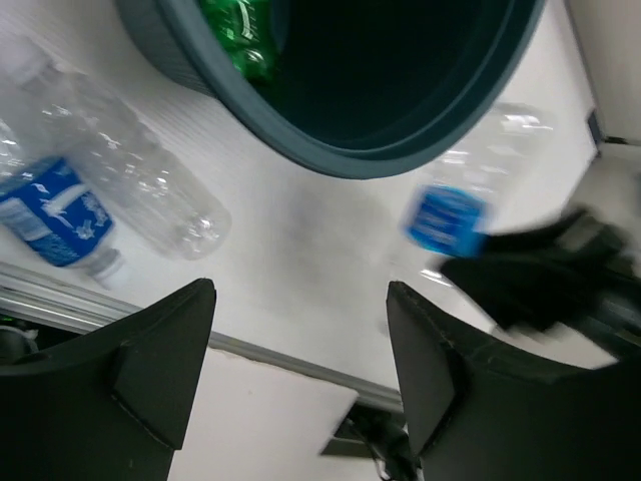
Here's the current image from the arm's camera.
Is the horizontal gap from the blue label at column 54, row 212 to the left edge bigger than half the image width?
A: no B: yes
A

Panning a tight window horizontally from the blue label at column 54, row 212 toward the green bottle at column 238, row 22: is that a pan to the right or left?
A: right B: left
A

